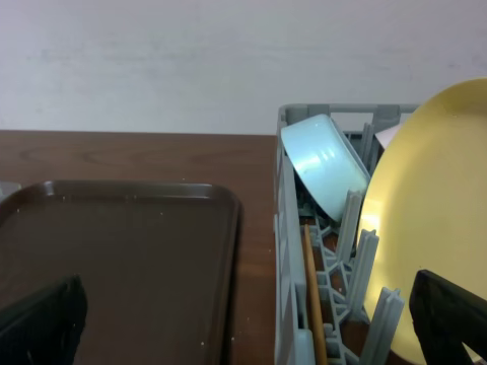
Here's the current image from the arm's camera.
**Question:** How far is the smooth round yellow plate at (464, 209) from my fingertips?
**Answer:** 203 mm

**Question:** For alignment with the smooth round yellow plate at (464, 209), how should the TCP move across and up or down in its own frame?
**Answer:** 153 mm to the right, 40 mm down

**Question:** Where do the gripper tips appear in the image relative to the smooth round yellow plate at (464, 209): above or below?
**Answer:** below

